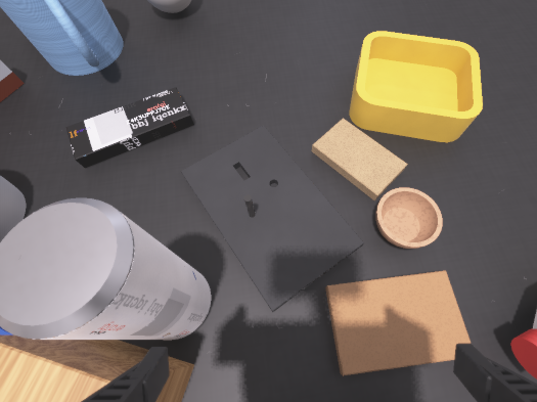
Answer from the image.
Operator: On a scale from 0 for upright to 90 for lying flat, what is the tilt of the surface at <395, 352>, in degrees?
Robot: 90 degrees
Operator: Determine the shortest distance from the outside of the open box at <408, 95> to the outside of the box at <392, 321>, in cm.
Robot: 13.2 cm
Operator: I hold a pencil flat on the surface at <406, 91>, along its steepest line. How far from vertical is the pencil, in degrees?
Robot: 90 degrees
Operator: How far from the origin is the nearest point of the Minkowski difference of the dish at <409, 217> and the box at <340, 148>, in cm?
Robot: 0.6 cm
